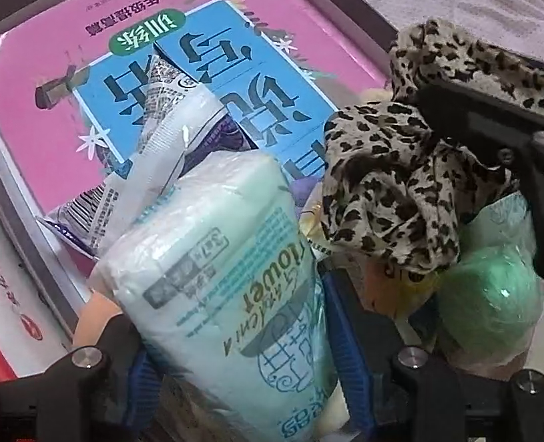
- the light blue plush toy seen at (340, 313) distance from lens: No light blue plush toy in this image
- the tissue pack seen at (237, 305) or the surface at (68, 139) farther away: The surface at (68, 139)
